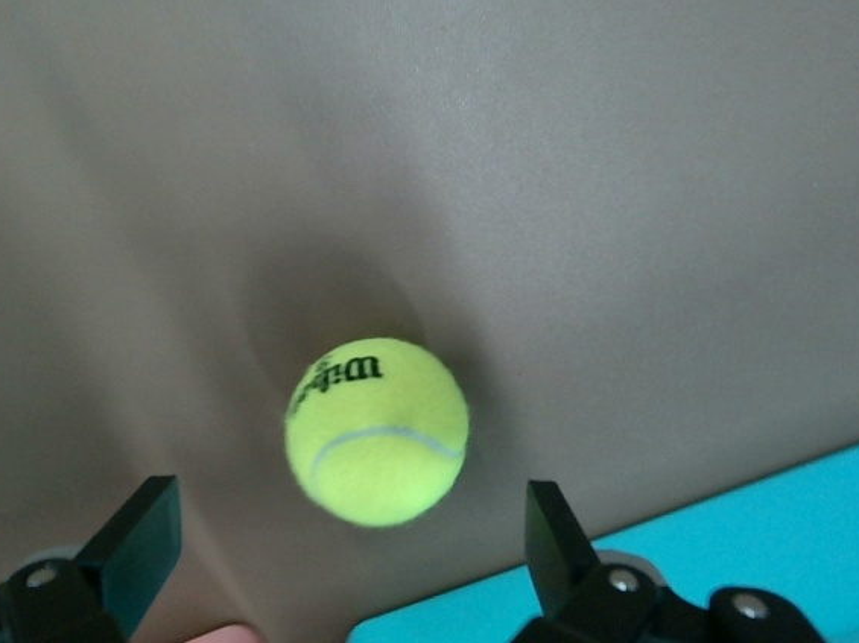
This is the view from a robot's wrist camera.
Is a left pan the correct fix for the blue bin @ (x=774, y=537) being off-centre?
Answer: no
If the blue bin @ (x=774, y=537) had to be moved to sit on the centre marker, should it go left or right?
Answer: left
